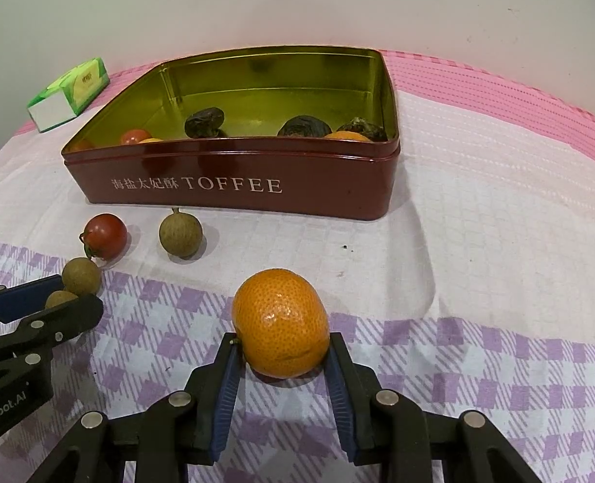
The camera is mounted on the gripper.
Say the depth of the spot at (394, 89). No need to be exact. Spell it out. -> twenty-eight centimetres
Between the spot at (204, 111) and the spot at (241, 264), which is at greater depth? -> the spot at (204, 111)
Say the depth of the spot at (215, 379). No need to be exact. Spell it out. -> eight centimetres
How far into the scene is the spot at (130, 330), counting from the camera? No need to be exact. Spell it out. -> thirteen centimetres
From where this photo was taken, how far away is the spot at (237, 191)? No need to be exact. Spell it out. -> seventeen centimetres
